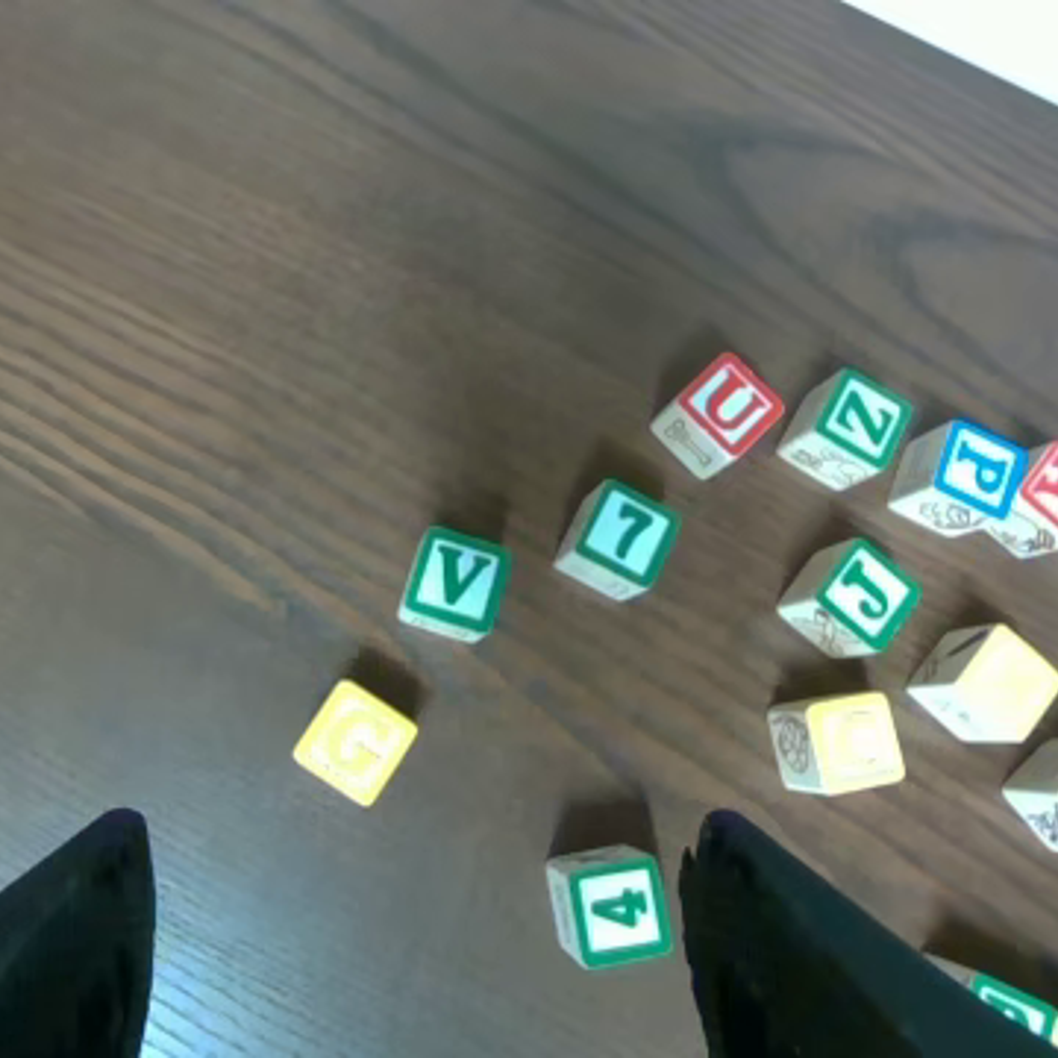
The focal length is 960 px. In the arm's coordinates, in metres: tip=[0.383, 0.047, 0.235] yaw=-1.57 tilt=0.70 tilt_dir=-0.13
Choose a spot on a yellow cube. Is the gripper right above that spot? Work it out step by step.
Yellow cube: pixel (354, 739)
Where the gripper would land: (333, 791)
Offset right in the image ≈ 0.006 m
Offset up in the image ≈ 0.016 m
Image right, in the arm's axes = (cos(yaw), sin(yaw)) = (cos(-1.57), sin(-1.57)) = (0.001, -1.000)
Image up, in the arm's axes = (-sin(yaw), cos(yaw)) = (1.000, 0.001)
Move = offset right × image right + offset up × image up = 0.006 × (0.001, -1.000) + 0.016 × (1.000, 0.001) = (0.016, -0.006) m
Target = tip + move = (0.383, 0.047) + (0.016, -0.006) = (0.399, 0.041) m
Distance to move = √(0.016² + (-0.006)²) = 0.017 m
Lined up (within 0.02 m)? 0.017 < 0.02, so yes
